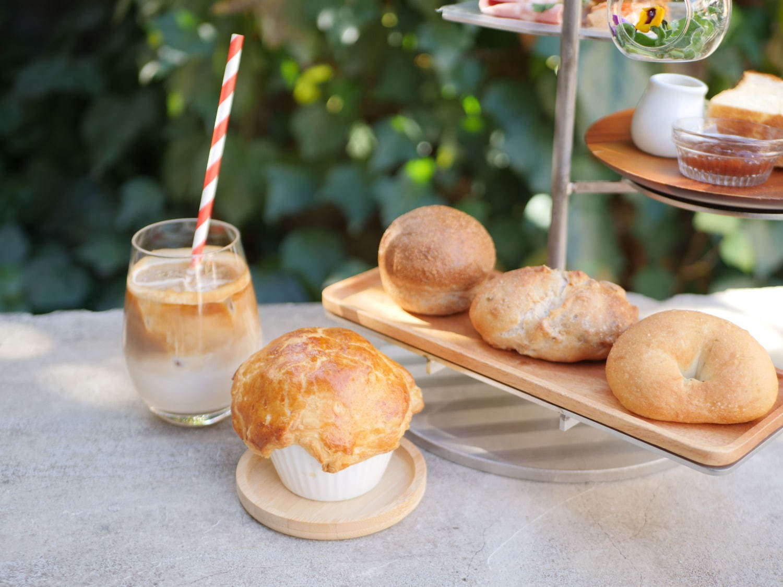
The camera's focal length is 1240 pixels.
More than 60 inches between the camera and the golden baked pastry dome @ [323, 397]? No
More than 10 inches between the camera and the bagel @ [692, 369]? Yes
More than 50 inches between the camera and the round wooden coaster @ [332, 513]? No
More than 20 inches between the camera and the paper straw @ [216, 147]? Yes
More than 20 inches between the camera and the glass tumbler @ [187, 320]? Yes
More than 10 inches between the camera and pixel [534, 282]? Yes
